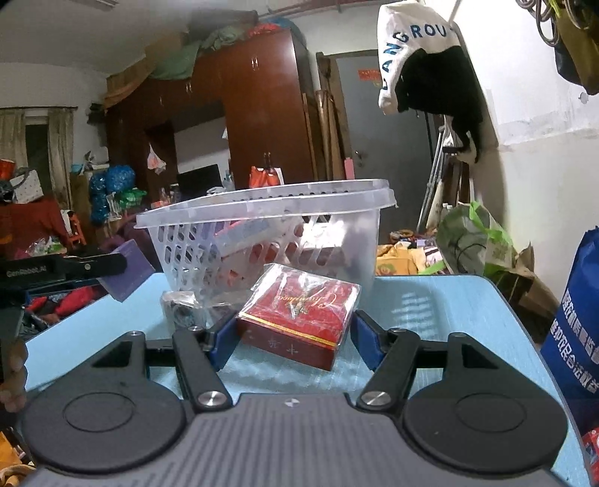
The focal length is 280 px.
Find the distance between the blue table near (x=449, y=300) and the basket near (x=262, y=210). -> Between the blue table near (x=449, y=300) and the basket near (x=262, y=210), the distance is 0.22m.
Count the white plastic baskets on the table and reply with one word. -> One
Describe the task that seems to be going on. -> A gripper seems to be picking up a small red box next to a plastic basket, perhaps to move it in or out of the basket.
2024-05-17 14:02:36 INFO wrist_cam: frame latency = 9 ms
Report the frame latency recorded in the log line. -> The recorded frame latency is 9 ms.
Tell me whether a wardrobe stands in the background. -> Yes, a tall reddish-brown wardrobe stands in the background.
